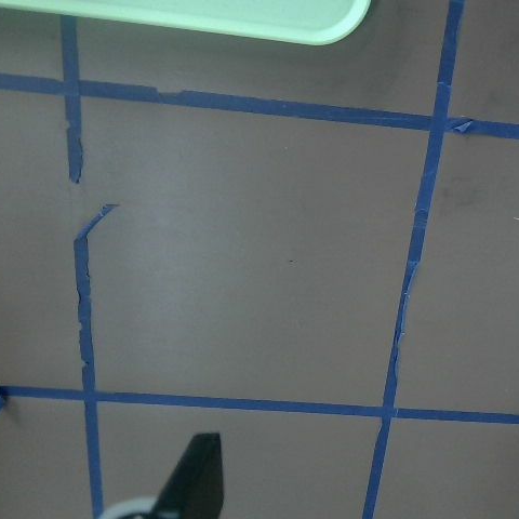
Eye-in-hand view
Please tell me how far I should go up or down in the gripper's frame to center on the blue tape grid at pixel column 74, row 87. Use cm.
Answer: up: 15.3
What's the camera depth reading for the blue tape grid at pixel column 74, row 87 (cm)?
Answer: 32.5
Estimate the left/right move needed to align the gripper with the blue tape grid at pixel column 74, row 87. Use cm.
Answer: left: 18.3
